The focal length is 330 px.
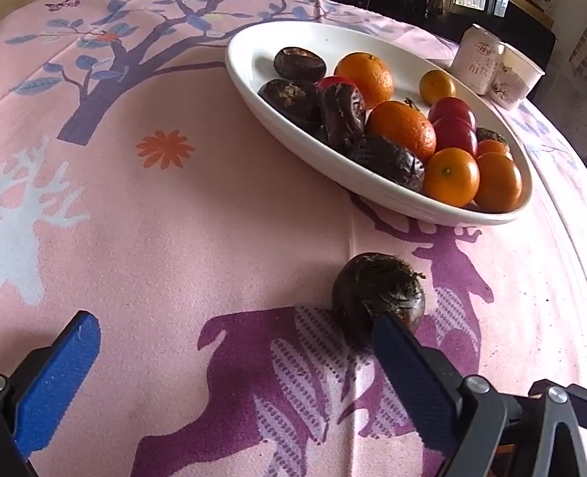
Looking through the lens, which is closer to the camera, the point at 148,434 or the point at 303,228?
the point at 148,434

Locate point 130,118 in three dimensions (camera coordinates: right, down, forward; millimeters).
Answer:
(-102, -77, 182)

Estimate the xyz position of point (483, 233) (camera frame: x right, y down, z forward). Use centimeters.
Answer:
(13.3, -0.2, 20.4)

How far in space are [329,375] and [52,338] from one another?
0.369ft

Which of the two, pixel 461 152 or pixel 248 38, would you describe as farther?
pixel 248 38

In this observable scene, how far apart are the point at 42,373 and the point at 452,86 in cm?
35.0

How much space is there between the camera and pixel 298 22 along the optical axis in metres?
0.270

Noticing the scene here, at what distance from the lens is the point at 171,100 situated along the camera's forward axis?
0.661ft

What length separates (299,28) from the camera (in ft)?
0.887

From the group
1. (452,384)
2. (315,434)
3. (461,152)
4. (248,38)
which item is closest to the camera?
(452,384)

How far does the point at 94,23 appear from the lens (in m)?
0.271

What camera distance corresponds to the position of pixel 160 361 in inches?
4.38

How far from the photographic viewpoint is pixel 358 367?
0.131m

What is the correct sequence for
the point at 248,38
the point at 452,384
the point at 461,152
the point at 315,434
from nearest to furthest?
the point at 452,384, the point at 315,434, the point at 461,152, the point at 248,38

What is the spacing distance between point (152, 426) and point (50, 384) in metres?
0.044

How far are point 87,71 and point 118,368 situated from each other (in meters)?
0.234

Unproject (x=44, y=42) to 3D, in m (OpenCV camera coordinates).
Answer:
(-0.246, -0.203, 0.224)

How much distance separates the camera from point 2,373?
0.084 m

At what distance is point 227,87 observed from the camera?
0.223m

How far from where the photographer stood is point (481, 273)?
0.182 meters

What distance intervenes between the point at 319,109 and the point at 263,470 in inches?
6.79

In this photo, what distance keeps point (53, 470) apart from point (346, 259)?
0.156 m

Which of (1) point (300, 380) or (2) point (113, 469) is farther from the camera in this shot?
(1) point (300, 380)
